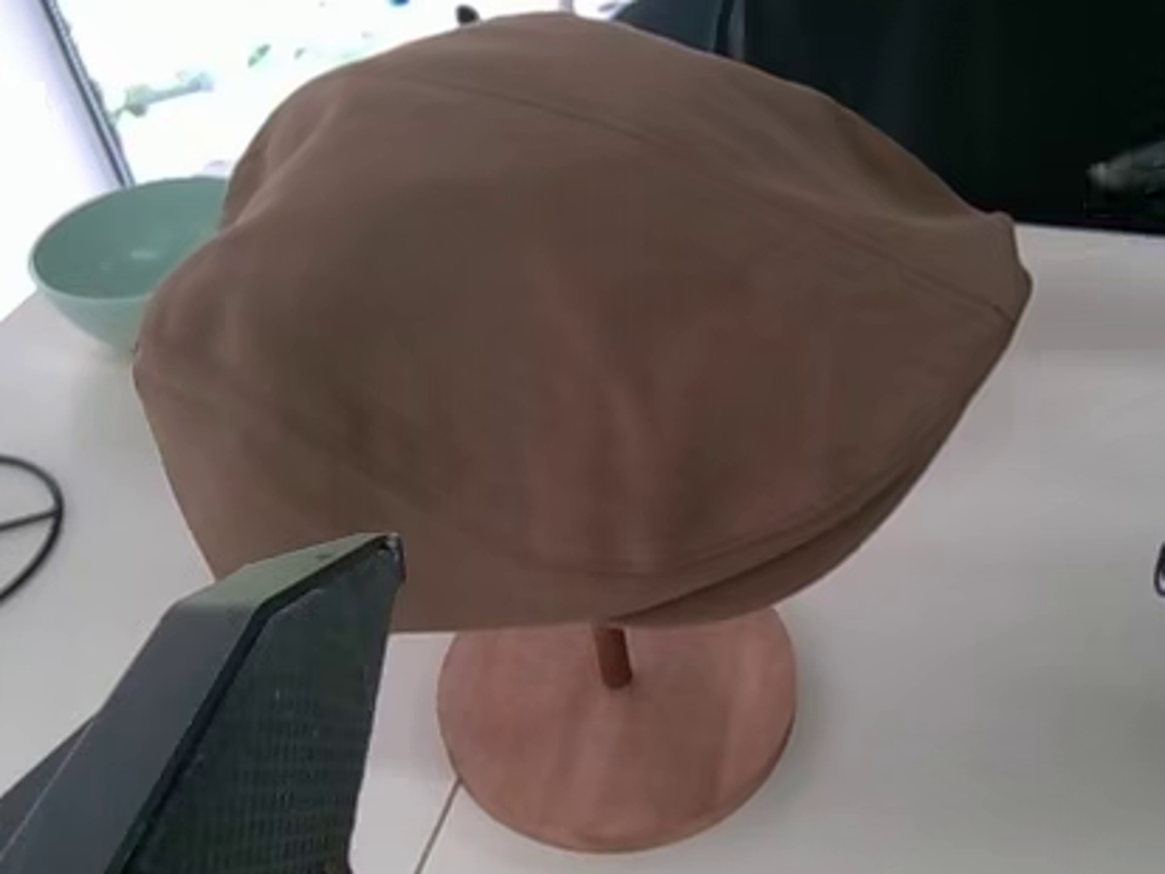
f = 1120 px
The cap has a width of 172 millimeters.
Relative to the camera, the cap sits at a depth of 243 millimeters.
